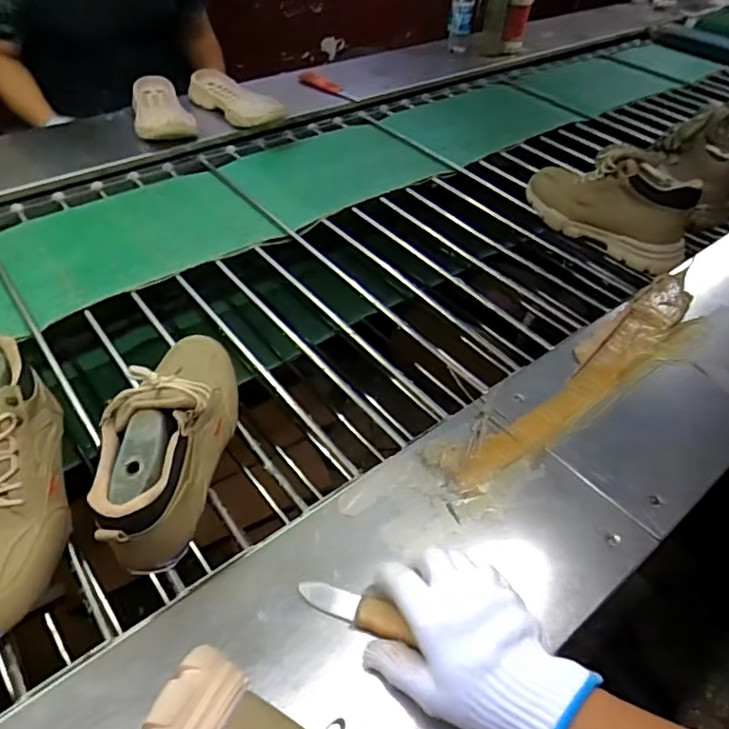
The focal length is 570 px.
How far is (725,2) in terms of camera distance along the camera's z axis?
6.651 feet

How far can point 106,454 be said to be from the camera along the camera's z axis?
0.510m

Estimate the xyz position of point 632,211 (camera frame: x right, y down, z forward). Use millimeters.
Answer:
(415, -237, 884)

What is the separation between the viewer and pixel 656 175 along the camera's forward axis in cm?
85.6

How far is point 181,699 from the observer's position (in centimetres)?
35.9

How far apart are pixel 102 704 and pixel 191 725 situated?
4.82 inches

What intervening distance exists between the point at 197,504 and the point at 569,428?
1.350ft

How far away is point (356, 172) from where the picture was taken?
1126 mm

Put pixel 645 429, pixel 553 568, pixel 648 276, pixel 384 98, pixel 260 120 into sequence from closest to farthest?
pixel 553 568 < pixel 645 429 < pixel 648 276 < pixel 260 120 < pixel 384 98

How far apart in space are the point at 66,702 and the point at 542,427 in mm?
511

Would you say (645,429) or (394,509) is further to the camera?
(645,429)

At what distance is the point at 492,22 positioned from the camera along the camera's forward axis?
4.903 ft

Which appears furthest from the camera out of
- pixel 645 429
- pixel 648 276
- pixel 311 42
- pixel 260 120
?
pixel 311 42

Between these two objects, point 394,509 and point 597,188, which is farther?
point 597,188

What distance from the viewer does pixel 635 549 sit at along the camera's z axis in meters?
0.546

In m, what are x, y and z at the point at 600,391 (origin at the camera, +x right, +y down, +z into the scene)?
(0.283, 0.033, 0.687)

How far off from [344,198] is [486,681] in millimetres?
850

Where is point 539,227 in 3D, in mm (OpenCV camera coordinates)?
(323, -252, 1054)

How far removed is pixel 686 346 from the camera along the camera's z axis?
753 millimetres

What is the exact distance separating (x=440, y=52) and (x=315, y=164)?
0.707 metres

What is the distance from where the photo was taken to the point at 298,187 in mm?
1085

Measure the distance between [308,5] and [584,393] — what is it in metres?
2.459

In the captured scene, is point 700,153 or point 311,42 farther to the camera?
point 311,42
